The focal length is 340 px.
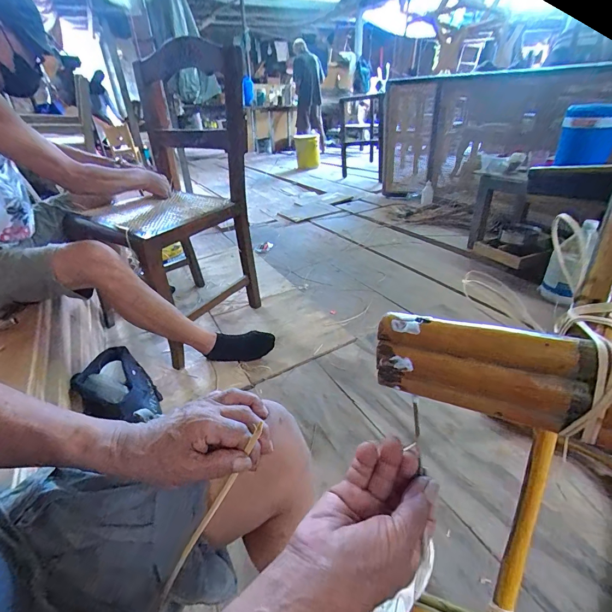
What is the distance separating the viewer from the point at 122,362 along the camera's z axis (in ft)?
2.93

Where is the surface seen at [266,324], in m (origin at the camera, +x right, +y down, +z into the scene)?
(-0.153, 0.074, 1.333)

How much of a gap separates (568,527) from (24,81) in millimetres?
1629

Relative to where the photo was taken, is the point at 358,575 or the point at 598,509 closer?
the point at 358,575

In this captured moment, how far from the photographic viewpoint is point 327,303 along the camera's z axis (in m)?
1.45

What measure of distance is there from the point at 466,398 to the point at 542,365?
6.2 cm

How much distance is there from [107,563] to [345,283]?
137.0 cm

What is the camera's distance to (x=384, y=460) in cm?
27.6

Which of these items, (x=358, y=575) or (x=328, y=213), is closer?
(x=358, y=575)

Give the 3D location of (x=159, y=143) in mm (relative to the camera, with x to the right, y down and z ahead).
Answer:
(-577, -639, 1342)

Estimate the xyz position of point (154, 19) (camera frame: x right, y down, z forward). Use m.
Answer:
(-0.915, -1.733, 2.068)

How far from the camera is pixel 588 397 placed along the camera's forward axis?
0.704ft

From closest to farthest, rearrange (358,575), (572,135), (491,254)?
(358,575)
(572,135)
(491,254)

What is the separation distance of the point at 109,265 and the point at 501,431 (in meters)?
1.05

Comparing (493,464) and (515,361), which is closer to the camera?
(515,361)

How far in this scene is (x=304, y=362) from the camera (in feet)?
3.72

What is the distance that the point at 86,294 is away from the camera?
0.95 metres

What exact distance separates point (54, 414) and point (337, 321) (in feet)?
3.48

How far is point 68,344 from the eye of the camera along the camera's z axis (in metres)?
0.95

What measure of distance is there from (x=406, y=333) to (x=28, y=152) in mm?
1043

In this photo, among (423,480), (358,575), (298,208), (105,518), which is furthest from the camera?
(298,208)

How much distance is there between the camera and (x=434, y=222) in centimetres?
210.2

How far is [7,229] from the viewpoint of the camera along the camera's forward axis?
3.049 ft
